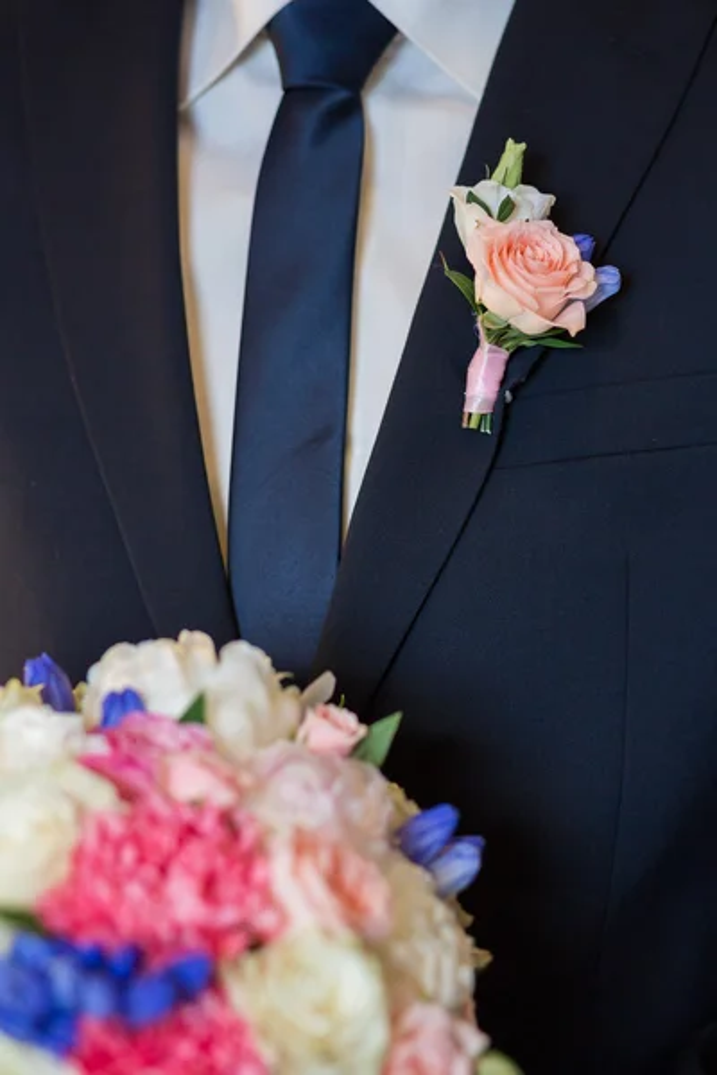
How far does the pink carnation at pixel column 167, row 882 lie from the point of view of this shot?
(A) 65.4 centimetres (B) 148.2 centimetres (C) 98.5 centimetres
A
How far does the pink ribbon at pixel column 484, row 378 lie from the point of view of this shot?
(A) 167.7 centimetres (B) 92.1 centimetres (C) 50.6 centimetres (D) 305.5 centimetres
B
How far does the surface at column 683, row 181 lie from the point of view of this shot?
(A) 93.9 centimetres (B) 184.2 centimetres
A
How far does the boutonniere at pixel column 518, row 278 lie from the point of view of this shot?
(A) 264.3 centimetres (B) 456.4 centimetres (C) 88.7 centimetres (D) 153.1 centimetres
C
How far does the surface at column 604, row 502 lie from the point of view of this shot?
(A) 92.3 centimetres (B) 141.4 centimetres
A
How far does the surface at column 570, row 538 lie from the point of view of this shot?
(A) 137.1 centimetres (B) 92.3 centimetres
B
